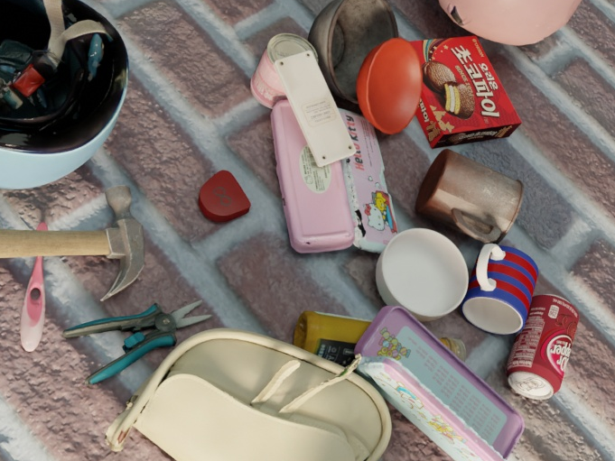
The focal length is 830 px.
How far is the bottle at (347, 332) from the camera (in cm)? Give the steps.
Edge pixels: (294, 329), (463, 360)
Actual size across the line of sight: about 18.6 cm
Size in the image = sqrt((463 - 294)^2 + (360 - 329)^2) = 172 px
Depth = focal length * actual size / size in the image = 830 * 18.6 / 172 = 89.8 cm
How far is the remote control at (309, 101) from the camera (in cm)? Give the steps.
Edge pixels: (291, 55), (338, 161)
Actual size across the line of sight: about 13.6 cm
Size in the image = sqrt((338 - 291)^2 + (161 - 55)^2) = 116 px
Depth = focal length * actual size / size in the image = 830 * 13.6 / 116 = 97.3 cm
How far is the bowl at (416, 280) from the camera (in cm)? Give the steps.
Edge pixels: (375, 274), (469, 274)
Actual size across the line of sight: about 10.8 cm
Size in the image = 469 - 375 = 94 px
Depth = focal length * actual size / size in the image = 830 * 10.8 / 94 = 95.4 cm
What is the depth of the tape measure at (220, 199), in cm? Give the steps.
Edge pixels: (212, 175), (239, 217)
Actual size across the line of sight: about 5.7 cm
Size in the image = sqrt((239 - 212)^2 + (217 - 175)^2) = 50 px
Depth = focal length * actual size / size in the image = 830 * 5.7 / 50 = 94.6 cm
